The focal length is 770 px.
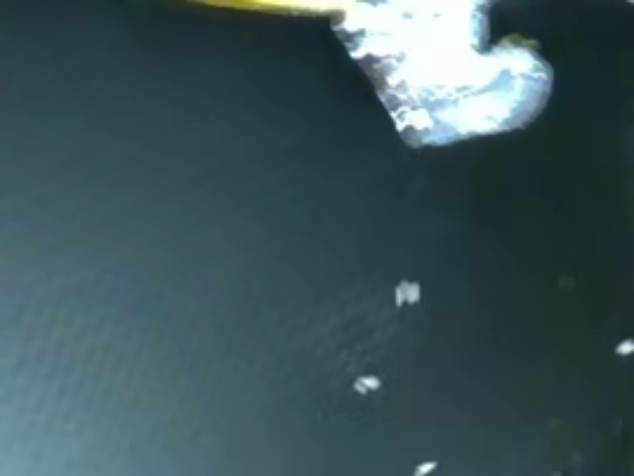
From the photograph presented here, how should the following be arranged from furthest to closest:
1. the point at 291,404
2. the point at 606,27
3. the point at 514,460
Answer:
1. the point at 514,460
2. the point at 606,27
3. the point at 291,404

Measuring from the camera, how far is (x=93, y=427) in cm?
22.2

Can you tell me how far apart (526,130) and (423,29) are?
0.064 m

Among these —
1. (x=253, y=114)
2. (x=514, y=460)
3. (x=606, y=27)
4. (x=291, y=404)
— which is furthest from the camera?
(x=514, y=460)

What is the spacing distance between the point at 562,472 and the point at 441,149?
0.475 feet

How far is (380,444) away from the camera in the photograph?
0.276m

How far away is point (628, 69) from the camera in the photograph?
0.292 metres

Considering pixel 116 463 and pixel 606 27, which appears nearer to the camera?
pixel 116 463

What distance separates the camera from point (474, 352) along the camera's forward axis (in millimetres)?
287

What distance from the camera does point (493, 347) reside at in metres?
0.291

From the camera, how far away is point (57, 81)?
19.7 centimetres

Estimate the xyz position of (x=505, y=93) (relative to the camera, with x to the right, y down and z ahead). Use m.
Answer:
(0.060, -0.048, 0.267)

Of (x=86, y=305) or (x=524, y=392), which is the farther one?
(x=524, y=392)

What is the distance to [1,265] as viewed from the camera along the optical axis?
199mm

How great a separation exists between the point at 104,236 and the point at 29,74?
5.0 cm

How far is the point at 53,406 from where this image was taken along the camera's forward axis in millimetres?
215

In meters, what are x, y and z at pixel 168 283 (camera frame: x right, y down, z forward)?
(-0.045, 0.014, 0.225)

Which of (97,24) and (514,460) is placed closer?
(97,24)

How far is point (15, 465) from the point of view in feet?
0.697

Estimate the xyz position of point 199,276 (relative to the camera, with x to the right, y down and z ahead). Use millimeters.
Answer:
(-36, 12, 229)

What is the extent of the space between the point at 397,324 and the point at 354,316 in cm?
1.7

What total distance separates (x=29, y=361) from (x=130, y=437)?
0.041 metres

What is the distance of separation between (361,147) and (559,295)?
0.104 m
